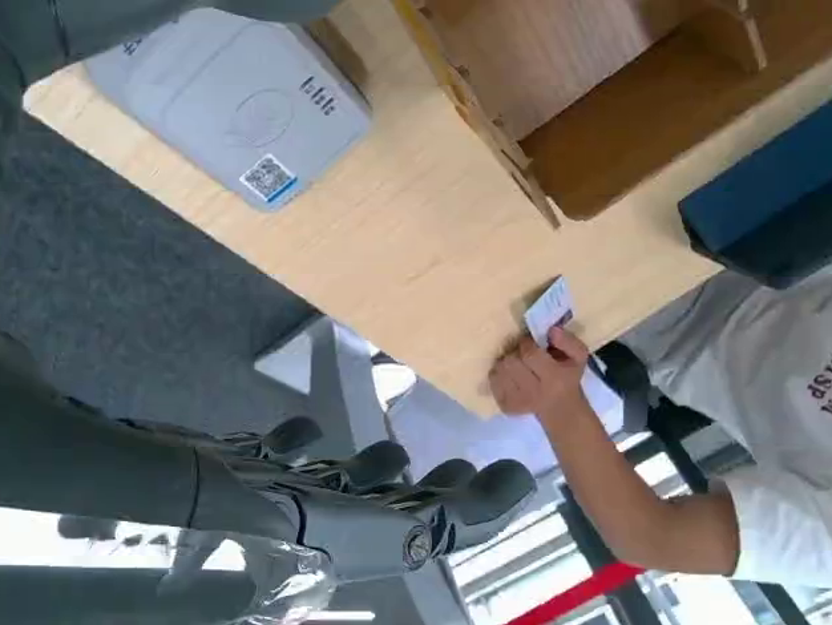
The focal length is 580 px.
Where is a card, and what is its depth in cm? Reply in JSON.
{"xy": [548, 311], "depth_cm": 56.1}
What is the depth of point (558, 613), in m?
1.484
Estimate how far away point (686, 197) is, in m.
0.509
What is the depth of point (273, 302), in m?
1.546
